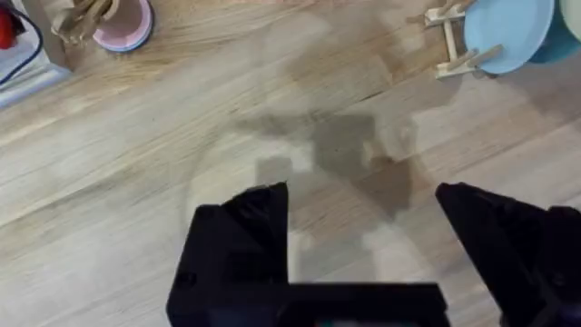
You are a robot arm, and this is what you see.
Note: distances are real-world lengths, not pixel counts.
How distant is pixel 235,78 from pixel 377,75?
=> Around 181 millimeters
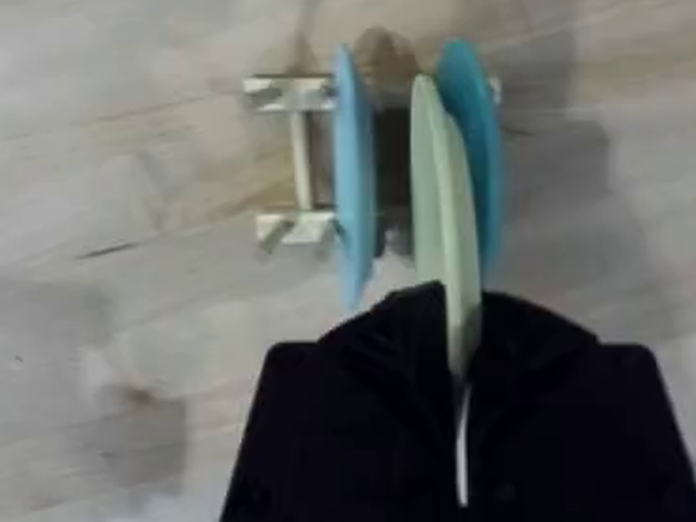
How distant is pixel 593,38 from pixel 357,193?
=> Around 167 millimeters
